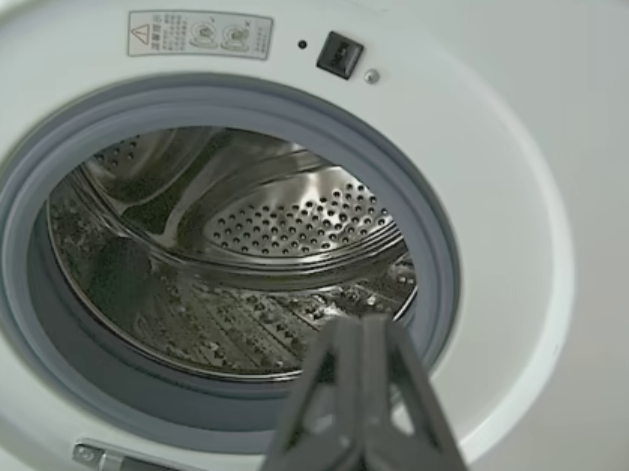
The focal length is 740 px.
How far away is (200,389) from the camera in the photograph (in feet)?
2.200

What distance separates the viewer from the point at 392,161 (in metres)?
0.479

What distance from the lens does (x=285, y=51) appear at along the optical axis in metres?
0.441

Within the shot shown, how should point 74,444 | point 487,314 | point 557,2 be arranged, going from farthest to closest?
point 74,444, point 487,314, point 557,2

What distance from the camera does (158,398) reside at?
2.105 ft

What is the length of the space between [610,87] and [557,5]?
0.060m

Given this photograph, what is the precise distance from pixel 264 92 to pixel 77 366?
0.947ft

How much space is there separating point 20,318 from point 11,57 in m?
0.207

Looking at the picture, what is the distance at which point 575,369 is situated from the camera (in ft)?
1.797

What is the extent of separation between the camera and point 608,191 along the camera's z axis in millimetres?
462

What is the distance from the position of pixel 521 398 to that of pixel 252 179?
0.461 meters

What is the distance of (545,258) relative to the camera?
0.510 m

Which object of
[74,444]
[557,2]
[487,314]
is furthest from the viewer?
[74,444]

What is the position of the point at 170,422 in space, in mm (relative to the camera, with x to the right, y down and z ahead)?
(-124, 160, 629)

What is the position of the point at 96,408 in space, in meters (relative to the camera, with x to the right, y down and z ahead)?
(-0.182, 0.145, 0.615)

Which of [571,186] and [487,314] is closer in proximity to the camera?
[571,186]

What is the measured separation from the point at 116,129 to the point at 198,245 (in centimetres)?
50.9

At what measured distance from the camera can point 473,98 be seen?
450 millimetres

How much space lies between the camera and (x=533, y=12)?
1.321 ft

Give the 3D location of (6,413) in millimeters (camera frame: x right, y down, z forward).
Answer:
(-259, 150, 624)

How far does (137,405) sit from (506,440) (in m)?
0.310

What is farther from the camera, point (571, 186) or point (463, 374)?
point (463, 374)

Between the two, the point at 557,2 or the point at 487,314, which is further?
the point at 487,314
